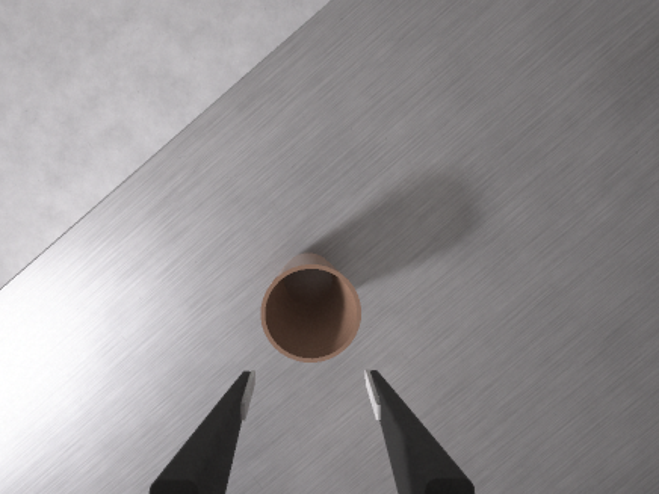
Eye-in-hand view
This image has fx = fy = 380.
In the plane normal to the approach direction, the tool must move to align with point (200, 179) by 0.094 m left and 0.089 m up.
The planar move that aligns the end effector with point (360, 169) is 0.045 m right and 0.097 m up.
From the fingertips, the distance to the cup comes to 0.160 m.
